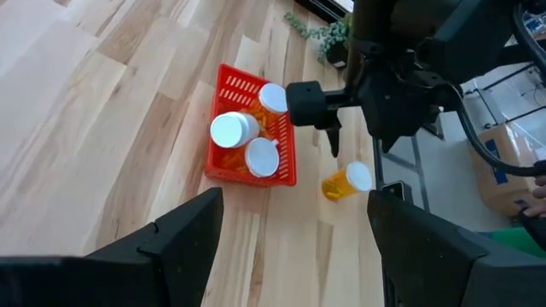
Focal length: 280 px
If the gripper pushed the pill bottle at column 350, row 182 sideways away from itself, which way would the pill bottle at column 350, row 182 slide, left or right, from the camera's view?
right
Swiping the pill bottle at column 350, row 182 away from the gripper: left or right, from the camera's view?
right
